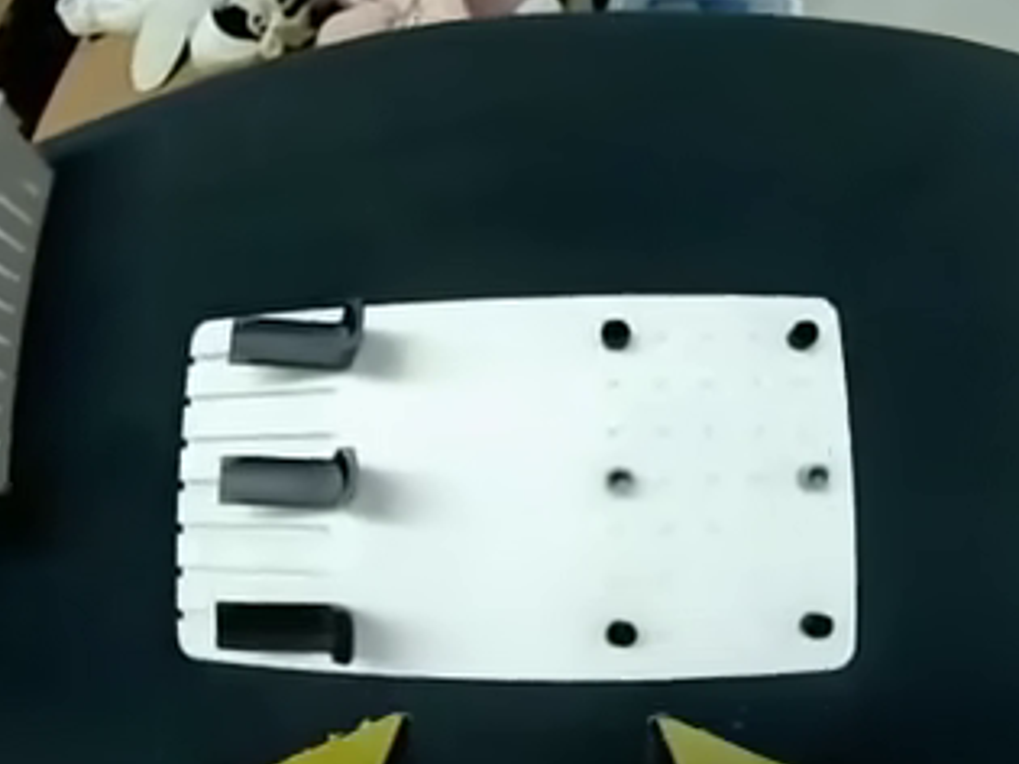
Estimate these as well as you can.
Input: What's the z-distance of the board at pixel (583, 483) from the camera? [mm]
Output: 274
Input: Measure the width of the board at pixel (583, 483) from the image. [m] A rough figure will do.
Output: 0.16
